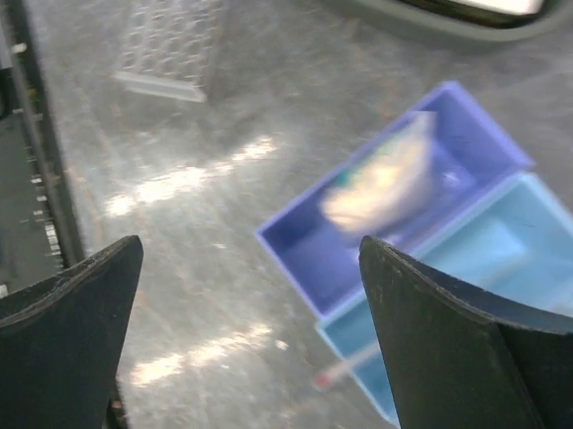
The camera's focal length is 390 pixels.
Measured sideways from the fingers, the position of the blue tray seen at (477, 156) is 166 millimeters to the right.
From the viewpoint of this photo, the blue tray seen at (477, 156) is 281 millimeters away.
